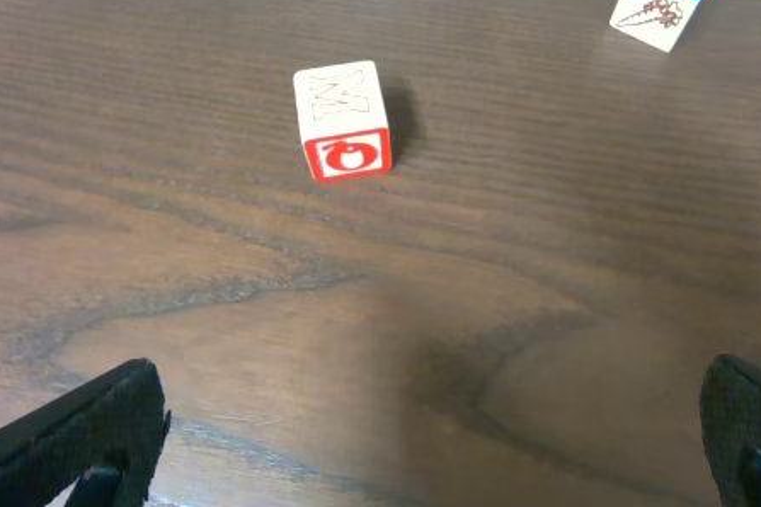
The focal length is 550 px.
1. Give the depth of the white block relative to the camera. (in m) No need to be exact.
approximately 0.19 m
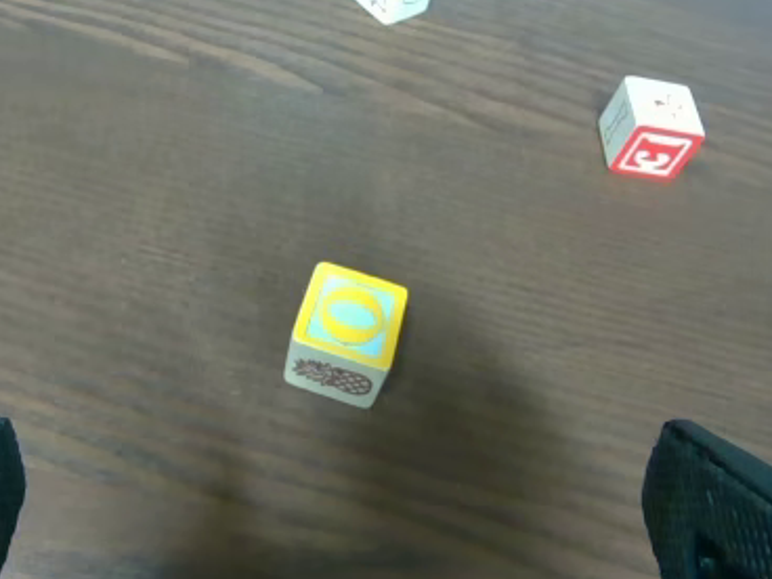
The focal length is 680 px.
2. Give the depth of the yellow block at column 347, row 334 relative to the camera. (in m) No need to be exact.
approximately 0.20 m
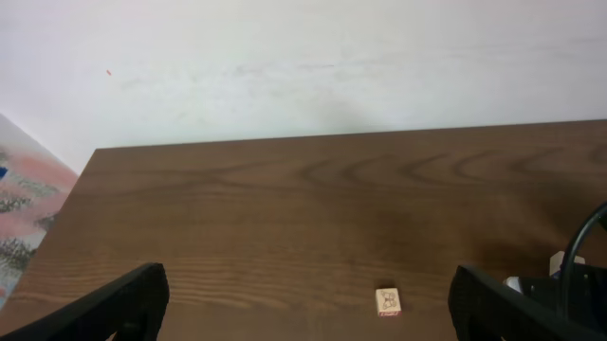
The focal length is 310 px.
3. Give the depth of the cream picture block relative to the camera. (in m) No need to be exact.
approximately 0.43 m
